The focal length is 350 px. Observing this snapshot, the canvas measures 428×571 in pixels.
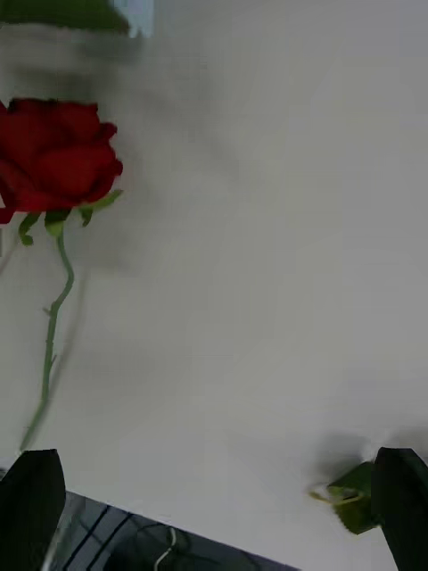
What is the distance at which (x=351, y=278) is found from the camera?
0.775 feet

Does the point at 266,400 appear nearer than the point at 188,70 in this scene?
No

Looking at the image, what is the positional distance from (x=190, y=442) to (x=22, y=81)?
0.997 ft

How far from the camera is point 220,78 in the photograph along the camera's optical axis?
0.22 metres

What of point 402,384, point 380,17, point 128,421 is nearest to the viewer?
point 380,17

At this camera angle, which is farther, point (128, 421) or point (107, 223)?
point (128, 421)

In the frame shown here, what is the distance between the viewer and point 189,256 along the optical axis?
25.4 cm

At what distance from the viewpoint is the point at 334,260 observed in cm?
23.6

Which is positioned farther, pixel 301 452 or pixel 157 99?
pixel 301 452

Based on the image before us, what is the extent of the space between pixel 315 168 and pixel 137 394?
0.724 feet

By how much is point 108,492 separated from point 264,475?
15.0cm

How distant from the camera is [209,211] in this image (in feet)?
0.80

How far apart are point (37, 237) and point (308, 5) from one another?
24.1 cm

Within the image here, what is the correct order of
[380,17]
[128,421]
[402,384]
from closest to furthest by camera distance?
1. [380,17]
2. [402,384]
3. [128,421]

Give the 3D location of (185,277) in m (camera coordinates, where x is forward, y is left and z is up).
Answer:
(0.259, 0.018, 0.006)

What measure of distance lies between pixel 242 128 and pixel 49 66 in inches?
5.57

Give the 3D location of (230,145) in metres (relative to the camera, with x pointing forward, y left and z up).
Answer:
(0.230, -0.014, 0.093)

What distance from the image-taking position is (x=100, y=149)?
0.20 m

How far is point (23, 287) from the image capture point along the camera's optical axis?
28.8 centimetres

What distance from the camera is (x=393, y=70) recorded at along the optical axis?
0.663 ft

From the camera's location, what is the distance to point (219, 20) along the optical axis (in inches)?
8.37

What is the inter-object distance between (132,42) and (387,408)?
1.009 ft

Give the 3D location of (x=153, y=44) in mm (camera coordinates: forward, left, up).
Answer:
(223, 36, 156)
